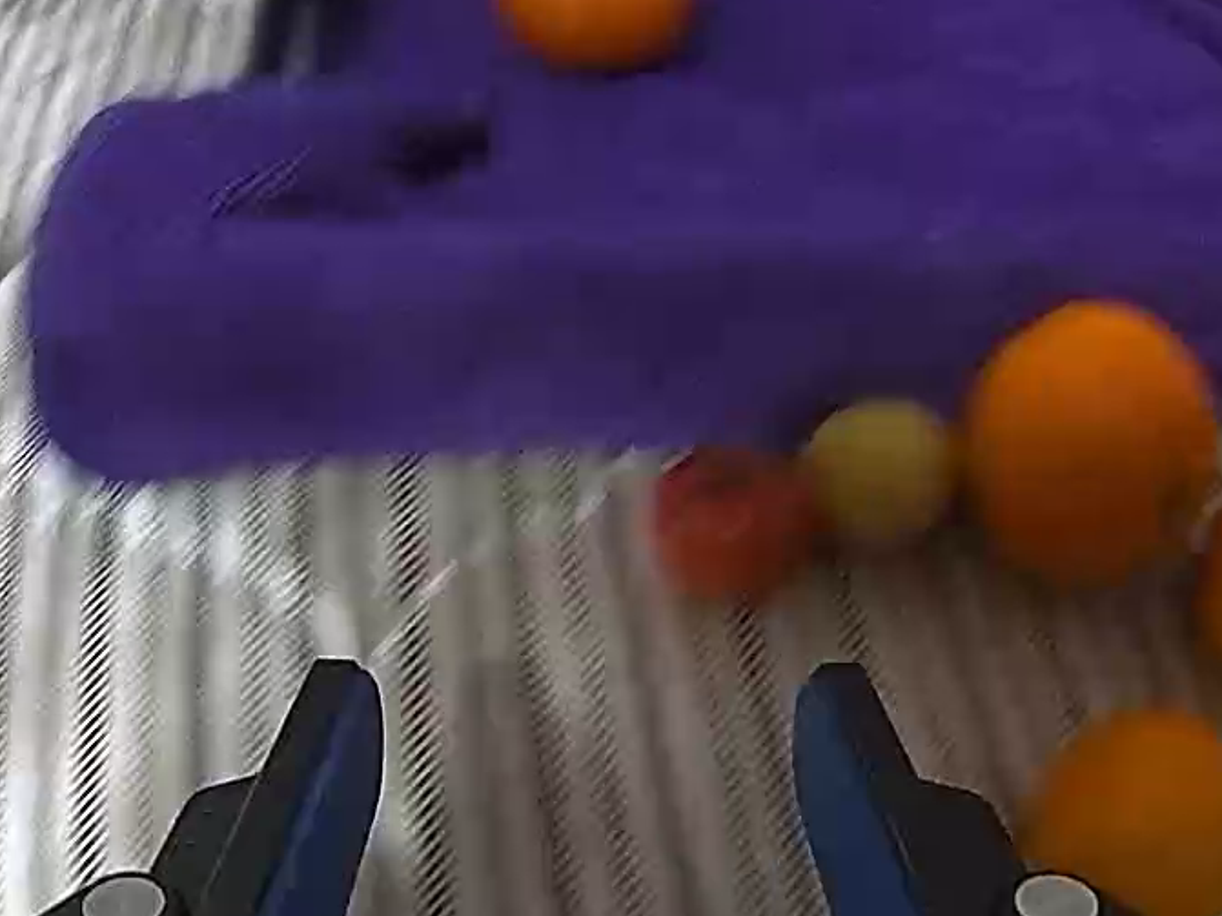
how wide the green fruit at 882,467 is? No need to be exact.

2 centimeters

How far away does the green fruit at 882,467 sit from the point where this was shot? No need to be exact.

15 centimeters

